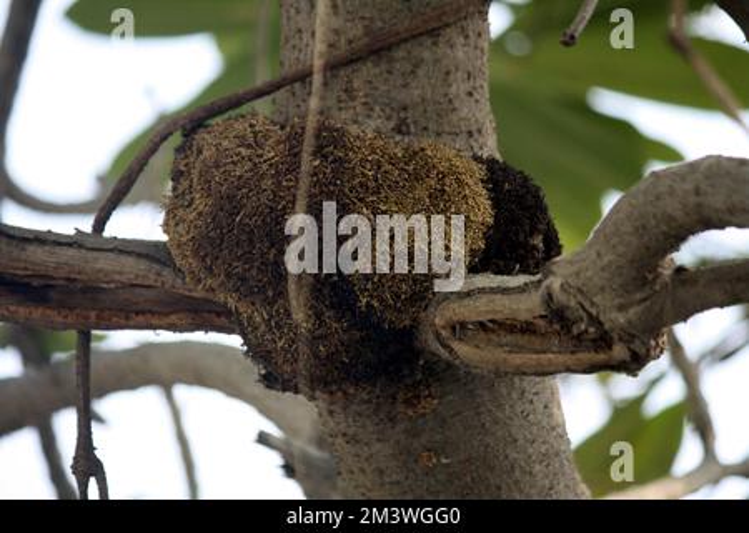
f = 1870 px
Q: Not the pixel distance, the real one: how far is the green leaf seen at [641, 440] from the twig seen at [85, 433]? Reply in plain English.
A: The distance is about 42.5 cm.
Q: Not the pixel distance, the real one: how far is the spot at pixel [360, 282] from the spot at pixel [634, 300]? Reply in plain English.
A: The distance is about 13.3 cm.
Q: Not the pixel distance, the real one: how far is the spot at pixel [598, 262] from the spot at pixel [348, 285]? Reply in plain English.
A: The distance is about 12.8 cm.
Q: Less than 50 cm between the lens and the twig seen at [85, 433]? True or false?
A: false
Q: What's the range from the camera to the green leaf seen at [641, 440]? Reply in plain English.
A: The depth is 115.7 cm.
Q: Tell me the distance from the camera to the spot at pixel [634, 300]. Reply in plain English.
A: 69.7 cm or so.
